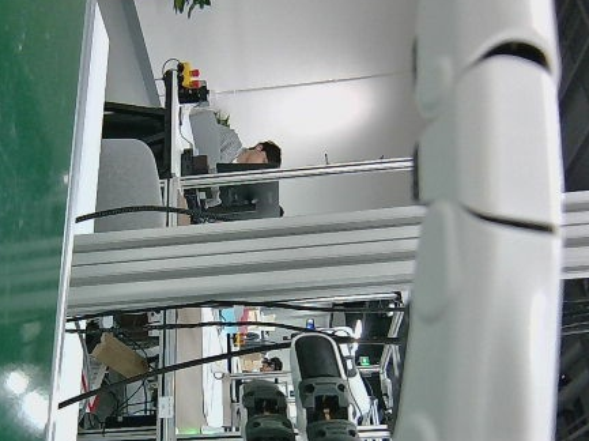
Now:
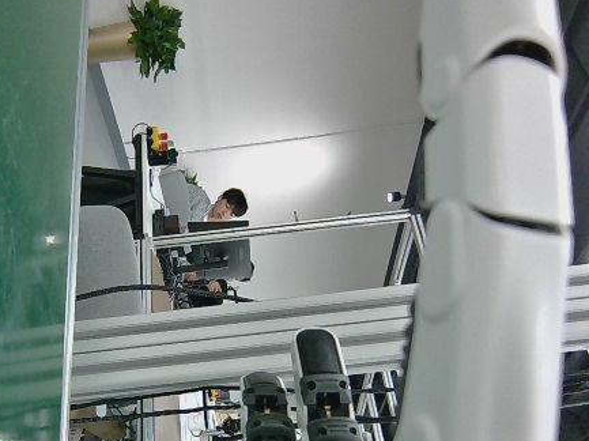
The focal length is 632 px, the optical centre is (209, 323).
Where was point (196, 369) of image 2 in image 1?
[207, 282]
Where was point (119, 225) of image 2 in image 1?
[143, 158]
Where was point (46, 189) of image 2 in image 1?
[53, 86]
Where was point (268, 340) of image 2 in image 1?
[275, 257]
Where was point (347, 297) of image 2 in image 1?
[357, 216]
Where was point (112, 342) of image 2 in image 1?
[122, 254]
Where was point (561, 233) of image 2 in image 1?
on the gripper
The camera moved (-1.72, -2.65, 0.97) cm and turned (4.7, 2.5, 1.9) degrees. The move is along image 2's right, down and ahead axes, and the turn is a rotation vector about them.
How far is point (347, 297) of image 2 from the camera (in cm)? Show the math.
Same point in image 1: (357, 216)
Lens distortion: small
Corrected for the turn = (357, 216) rotated by (-4.7, -2.5, -1.9) degrees = (324, 265)
Shift in y = 265 - 297 = -32 px
Pixels from centre = 265 - 323 = -58 px
Depth = (focal length · move down - pixels from centre · move ahead) / shift = (632 · (-2.65) - (-58) · 0.97) / (-32) = (-1674.8 - (-56.26)) / (-32) = -1618.54 / (-32) = 50.6 cm
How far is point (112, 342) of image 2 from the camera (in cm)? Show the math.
Same point in image 1: (122, 254)
Lens distortion: small
Corrected for the turn = (122, 254) rotated by (-4.7, -2.5, -1.9) degrees = (93, 309)
Shift in y = 309 - 342 = -33 px
Pixels from centre = 309 - 323 = -14 px
Depth = (focal length · move down - pixels from centre · move ahead) / shift = (632 · (-2.65) - (-14) · 0.97) / (-33) = (-1674.8 - (-13.58)) / (-33) = -1661.22 / (-33) = 50.3 cm
